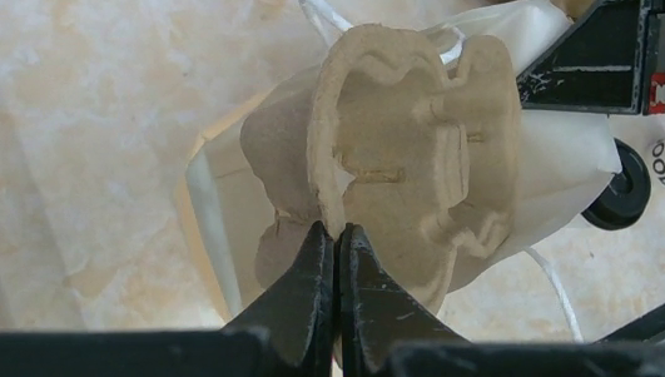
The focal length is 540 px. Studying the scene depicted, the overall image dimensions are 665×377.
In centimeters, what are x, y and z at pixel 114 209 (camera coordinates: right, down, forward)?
(-18.9, 1.8, 47.2)

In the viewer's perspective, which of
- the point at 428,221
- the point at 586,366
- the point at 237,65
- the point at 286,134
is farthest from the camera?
the point at 237,65

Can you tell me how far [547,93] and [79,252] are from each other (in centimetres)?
38.5

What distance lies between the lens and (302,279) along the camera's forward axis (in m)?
0.102

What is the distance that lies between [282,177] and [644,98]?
0.218 meters

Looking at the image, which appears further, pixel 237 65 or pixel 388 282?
pixel 237 65

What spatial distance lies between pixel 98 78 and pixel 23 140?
0.083 m

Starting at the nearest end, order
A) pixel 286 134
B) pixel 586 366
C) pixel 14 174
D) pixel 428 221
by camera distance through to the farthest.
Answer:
pixel 586 366 → pixel 286 134 → pixel 428 221 → pixel 14 174

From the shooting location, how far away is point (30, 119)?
0.465 meters

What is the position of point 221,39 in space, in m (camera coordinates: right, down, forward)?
(-0.110, -0.147, 0.529)

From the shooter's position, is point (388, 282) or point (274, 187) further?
point (274, 187)

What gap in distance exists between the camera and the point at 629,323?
1.992ft

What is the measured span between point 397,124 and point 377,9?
0.425 metres

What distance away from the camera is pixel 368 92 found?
0.182 m

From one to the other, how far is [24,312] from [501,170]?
15.58 inches

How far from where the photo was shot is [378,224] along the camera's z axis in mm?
204

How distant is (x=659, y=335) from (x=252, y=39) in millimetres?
562

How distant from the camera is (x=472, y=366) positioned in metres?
0.033

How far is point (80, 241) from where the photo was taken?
460 millimetres

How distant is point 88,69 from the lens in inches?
19.15

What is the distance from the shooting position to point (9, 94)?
46.4 centimetres

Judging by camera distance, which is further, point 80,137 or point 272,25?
point 272,25

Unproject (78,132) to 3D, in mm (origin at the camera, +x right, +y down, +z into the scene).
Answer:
(-223, -50, 475)
